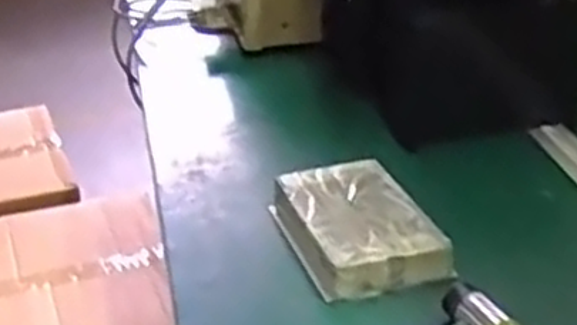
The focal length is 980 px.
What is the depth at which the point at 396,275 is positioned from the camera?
0.811m

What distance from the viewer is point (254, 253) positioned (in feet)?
2.913

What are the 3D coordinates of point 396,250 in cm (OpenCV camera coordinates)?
(8.7, 7.1, 81.2)

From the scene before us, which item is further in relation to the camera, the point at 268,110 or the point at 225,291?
the point at 268,110

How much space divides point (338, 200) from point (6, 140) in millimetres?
1129

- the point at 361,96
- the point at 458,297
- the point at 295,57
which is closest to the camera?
the point at 458,297

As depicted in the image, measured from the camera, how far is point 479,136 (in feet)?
3.447

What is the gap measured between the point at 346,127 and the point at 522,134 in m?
0.189

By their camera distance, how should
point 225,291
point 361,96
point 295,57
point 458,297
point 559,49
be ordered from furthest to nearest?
point 295,57
point 361,96
point 559,49
point 225,291
point 458,297

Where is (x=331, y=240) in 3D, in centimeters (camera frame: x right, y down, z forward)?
(3.5, 6.4, 82.4)

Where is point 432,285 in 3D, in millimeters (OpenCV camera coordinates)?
(114, 99, 808)

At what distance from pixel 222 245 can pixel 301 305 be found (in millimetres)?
116

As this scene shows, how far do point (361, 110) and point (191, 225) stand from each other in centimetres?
29.2

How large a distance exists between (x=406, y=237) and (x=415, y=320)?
0.229 ft

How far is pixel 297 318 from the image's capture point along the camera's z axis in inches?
31.52

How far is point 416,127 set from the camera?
1070 millimetres

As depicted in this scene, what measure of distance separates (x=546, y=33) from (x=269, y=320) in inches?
17.08

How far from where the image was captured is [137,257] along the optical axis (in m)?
1.569

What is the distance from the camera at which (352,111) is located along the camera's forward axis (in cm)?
112.8

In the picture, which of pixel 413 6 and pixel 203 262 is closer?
pixel 203 262

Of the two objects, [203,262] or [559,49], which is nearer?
[203,262]

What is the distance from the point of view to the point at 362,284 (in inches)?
31.69

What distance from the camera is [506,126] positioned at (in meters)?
1.055
